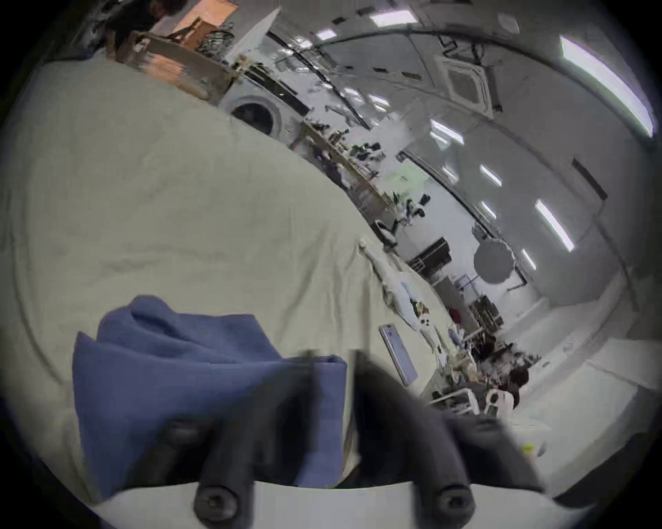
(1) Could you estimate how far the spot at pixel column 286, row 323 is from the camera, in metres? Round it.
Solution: 0.24m
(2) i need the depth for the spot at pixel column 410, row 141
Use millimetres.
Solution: 5957mm
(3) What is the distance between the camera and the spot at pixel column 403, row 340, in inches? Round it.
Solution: 19in
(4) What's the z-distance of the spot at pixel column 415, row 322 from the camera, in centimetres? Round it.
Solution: 59cm
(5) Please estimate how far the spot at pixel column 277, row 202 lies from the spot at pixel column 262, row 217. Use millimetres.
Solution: 99mm
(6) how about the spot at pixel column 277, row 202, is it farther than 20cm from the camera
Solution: Yes
